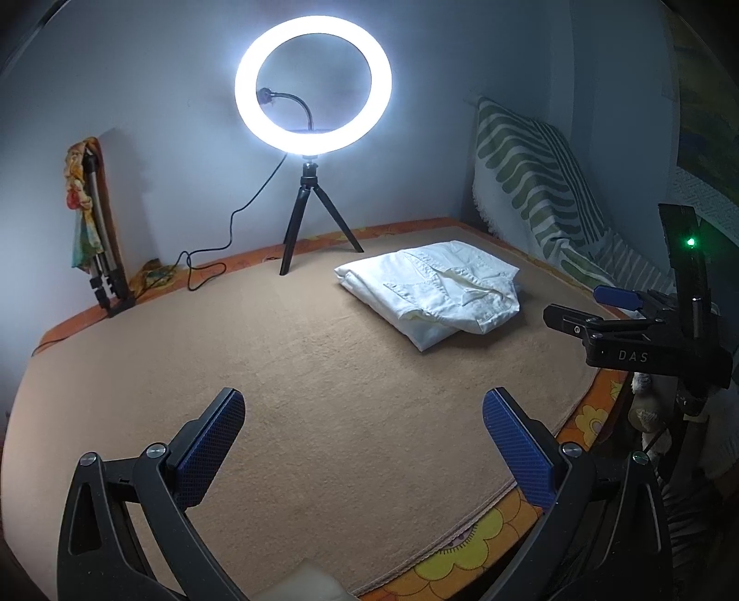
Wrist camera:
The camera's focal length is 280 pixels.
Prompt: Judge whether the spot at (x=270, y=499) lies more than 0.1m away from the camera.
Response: yes

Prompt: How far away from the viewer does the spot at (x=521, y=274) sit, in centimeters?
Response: 51.6cm

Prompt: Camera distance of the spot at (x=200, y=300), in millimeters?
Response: 411mm

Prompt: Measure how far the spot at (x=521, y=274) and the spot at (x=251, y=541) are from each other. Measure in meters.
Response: 0.594m

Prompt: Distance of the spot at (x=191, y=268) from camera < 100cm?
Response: yes

